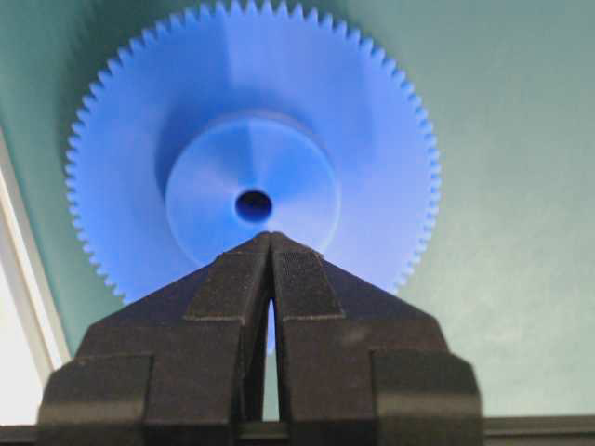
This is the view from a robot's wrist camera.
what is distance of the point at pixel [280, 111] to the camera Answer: 19.8 cm
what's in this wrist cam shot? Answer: A blue toothed gear with a raised round hub and a center hole lies on a greenish surface, with dark gripper fingers in front of it.
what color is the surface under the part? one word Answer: Green
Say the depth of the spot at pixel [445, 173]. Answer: 21.5 cm
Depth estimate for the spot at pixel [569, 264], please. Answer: 23.0 cm
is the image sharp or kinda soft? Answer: It's somewhat soft and blurry.
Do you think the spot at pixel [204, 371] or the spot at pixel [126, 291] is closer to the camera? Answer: the spot at pixel [204, 371]
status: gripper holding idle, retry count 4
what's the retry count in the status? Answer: 4 retries
